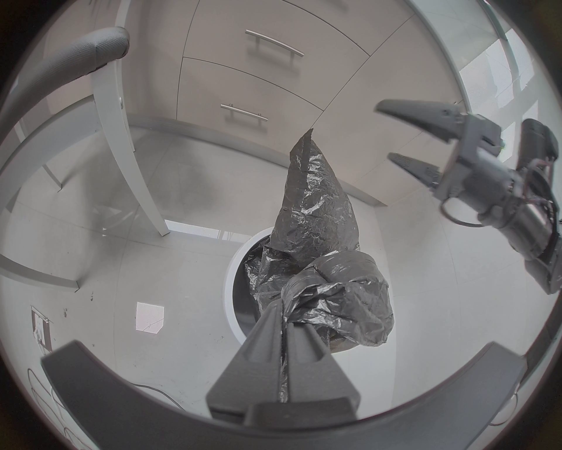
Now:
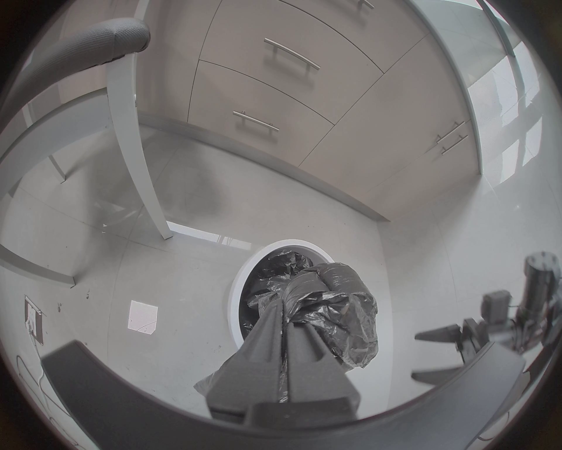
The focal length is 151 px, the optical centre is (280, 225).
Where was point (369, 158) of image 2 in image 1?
[361, 143]
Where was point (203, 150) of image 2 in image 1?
[194, 146]
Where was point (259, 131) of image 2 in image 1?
[248, 122]
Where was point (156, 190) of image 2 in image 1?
[151, 189]
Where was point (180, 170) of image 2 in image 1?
[173, 167]
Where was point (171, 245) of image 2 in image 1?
[169, 241]
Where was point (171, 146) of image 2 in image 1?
[162, 144]
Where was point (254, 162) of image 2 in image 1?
[246, 153]
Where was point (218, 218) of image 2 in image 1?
[214, 211]
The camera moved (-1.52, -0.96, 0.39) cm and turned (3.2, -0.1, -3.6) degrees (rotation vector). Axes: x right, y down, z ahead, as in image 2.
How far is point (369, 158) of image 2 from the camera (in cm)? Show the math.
Same point in image 1: (361, 143)
Lens distortion: too large to triangulate
Depth by eye ≈ 51.4 cm
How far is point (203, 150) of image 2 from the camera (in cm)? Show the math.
Same point in image 1: (194, 146)
Lens distortion: too large to triangulate
Depth by eye ≈ 53.8 cm
